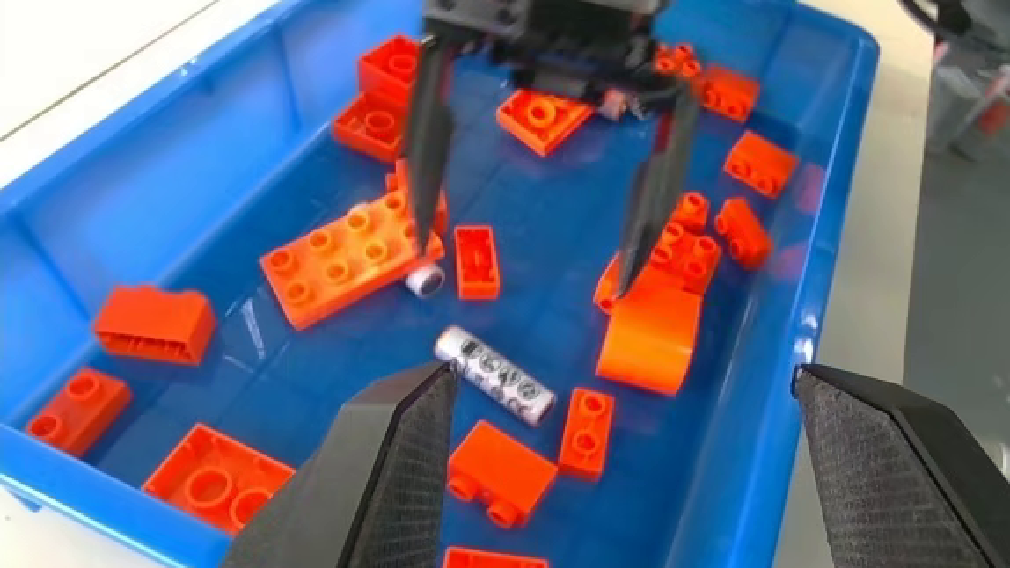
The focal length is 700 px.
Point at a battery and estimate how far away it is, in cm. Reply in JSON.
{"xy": [483, 366], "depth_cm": 23.6}
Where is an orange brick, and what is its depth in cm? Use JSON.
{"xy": [354, 255], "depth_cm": 24.8}
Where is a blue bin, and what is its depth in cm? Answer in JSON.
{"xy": [220, 164], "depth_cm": 25.4}
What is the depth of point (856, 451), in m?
0.084
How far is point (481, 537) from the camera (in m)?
0.213
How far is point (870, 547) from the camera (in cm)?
8.1
